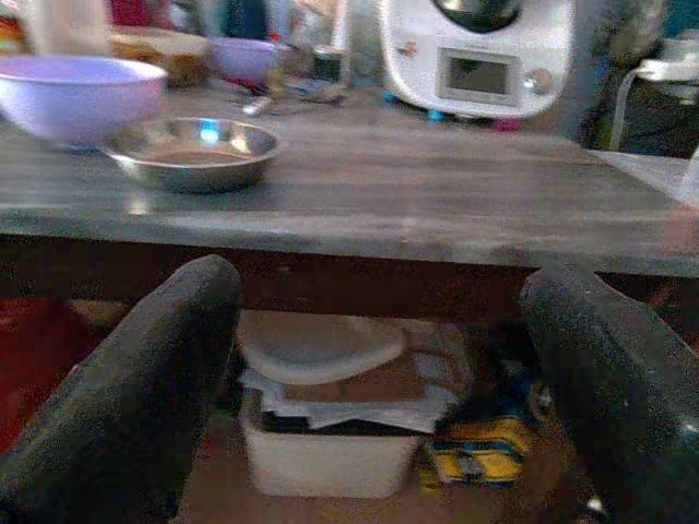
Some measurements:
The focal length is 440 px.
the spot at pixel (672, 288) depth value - 36.4 cm
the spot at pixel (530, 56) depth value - 66.7 cm
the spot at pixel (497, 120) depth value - 67.0 cm
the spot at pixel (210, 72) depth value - 71.6 cm
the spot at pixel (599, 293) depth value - 8.1 cm
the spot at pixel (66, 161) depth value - 36.4 cm
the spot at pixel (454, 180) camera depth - 43.5 cm
